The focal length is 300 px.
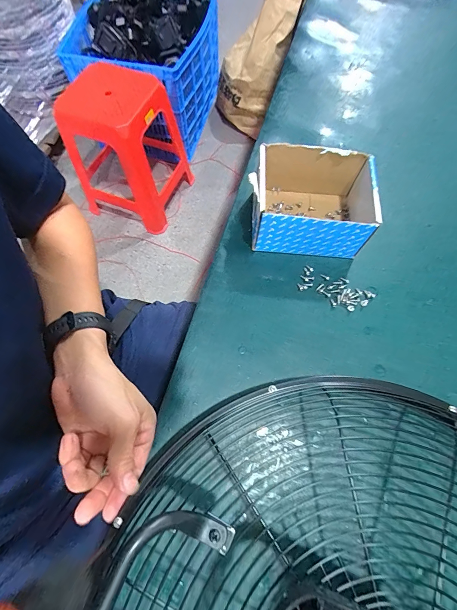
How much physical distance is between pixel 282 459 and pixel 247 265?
8.63 inches

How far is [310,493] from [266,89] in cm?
144.1

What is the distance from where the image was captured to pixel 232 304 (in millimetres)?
353

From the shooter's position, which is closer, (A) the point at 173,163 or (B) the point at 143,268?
(B) the point at 143,268

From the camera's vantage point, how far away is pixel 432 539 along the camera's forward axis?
25.1 cm

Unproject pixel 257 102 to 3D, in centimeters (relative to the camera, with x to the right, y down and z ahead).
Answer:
(12.5, -88.5, 131.1)

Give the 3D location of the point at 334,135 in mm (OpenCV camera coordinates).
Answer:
(162, -260, 459)

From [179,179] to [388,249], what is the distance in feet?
3.737

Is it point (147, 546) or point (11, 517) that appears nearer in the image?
point (147, 546)

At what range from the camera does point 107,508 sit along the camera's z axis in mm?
254

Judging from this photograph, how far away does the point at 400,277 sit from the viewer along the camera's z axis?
0.370 m

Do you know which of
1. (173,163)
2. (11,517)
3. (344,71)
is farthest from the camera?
(173,163)

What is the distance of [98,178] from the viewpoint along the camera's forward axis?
4.411 ft

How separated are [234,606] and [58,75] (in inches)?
63.44

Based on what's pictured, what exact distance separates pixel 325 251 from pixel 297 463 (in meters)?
0.239

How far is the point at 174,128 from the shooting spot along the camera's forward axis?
45.40 inches

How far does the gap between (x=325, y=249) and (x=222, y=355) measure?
17.8 centimetres

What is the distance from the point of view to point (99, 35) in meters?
1.152

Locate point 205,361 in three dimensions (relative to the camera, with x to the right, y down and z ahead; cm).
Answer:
(-2.5, 6.2, 32.7)

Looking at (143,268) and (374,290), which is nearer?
(374,290)

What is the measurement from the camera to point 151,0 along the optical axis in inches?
48.44

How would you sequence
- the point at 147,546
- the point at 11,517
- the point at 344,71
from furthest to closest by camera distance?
the point at 344,71 → the point at 11,517 → the point at 147,546

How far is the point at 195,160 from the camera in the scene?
1.450 m
